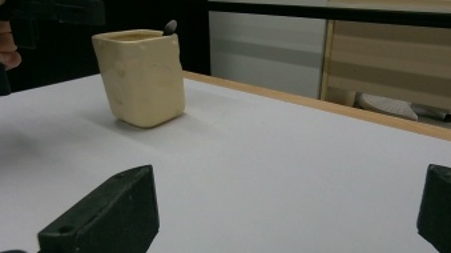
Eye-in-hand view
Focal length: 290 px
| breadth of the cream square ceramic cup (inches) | 4 |
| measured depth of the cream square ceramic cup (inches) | 13 |
